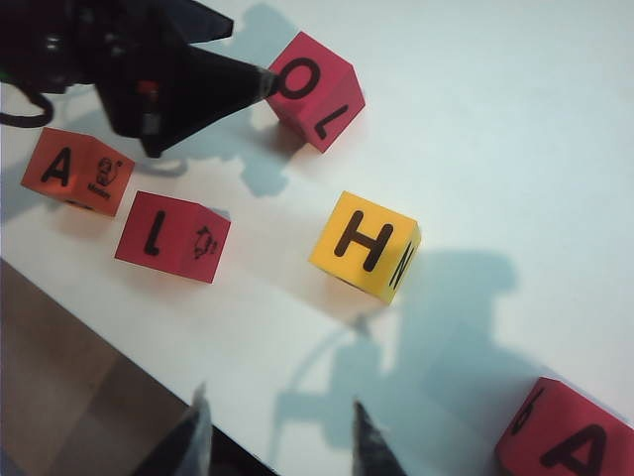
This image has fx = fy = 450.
Slicing the image top to bottom at a point between the orange block near (73, 168) and the crimson block near (172, 235), would the orange block near (73, 168) be in the left or right half?
(A) left
(B) right
A

If the orange block near (73, 168) and the crimson block near (172, 235) were accidentally swapped, on which side of the orange block near (73, 168) would the crimson block near (172, 235) then be, right or left?
(A) right
(B) left
B

